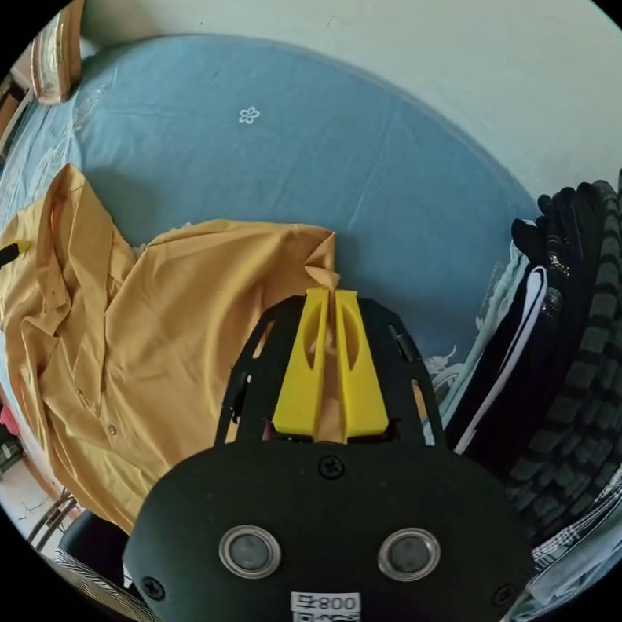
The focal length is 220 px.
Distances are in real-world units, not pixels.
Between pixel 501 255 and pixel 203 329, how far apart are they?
1.283 ft

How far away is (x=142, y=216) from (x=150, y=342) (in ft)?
0.50

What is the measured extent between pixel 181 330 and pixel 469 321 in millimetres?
348

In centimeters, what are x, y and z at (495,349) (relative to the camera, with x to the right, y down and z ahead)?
(21.9, 5.0, 20.2)

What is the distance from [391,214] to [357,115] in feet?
0.46

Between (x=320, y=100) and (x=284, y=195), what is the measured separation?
0.482 feet

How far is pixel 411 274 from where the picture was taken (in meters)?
0.23

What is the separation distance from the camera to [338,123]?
0.666ft

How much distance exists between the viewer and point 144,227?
21.6 centimetres

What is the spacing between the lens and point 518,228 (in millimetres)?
201

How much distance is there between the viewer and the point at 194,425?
0.24m

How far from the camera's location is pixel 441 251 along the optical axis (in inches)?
8.87

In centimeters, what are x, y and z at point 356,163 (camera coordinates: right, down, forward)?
(4.9, -16.7, 21.1)

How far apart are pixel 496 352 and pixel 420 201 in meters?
0.20

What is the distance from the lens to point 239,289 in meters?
0.21

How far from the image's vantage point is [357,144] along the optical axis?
207mm

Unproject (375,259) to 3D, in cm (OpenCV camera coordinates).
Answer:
(7.0, -5.5, 22.6)

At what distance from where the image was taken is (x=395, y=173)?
21.2 centimetres
